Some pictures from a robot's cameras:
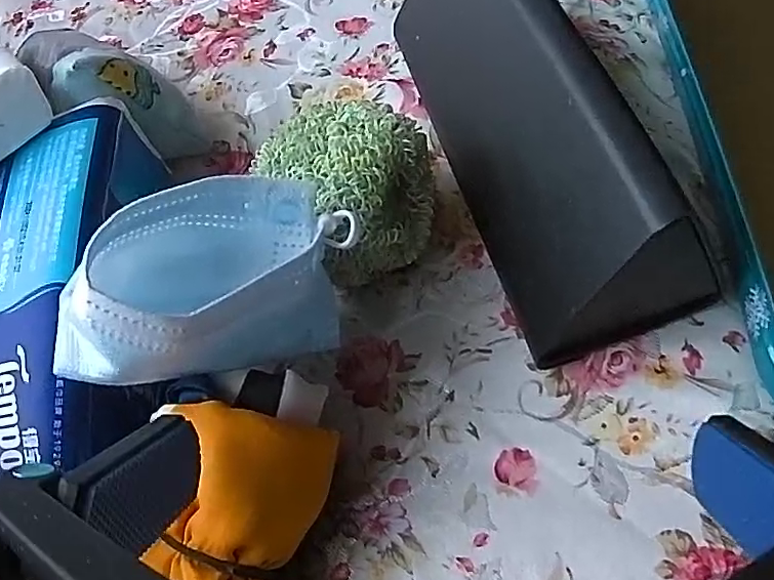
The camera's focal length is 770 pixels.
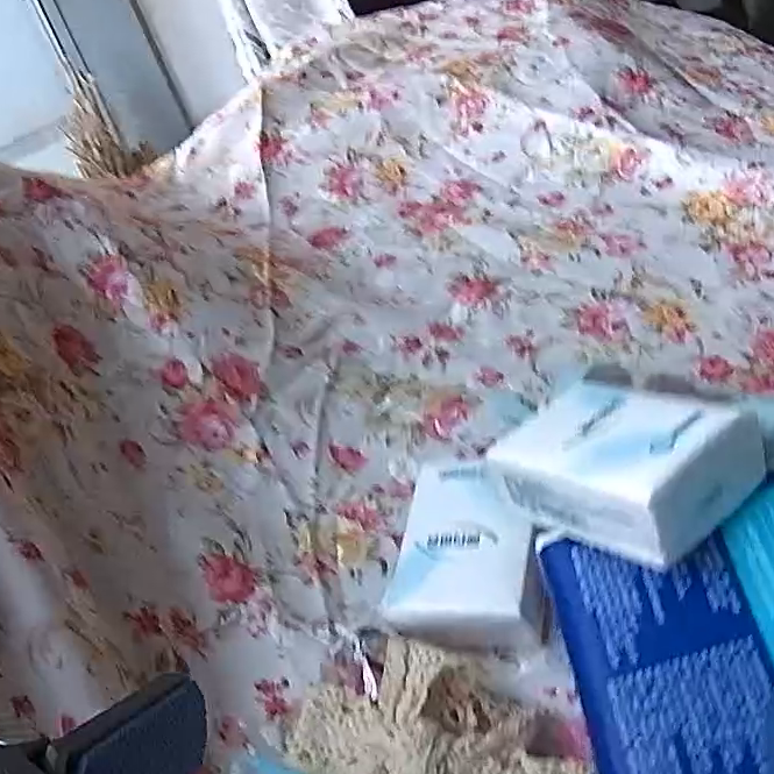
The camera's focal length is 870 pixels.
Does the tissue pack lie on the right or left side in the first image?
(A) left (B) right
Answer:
(A) left
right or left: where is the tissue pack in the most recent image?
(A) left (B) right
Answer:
(B) right
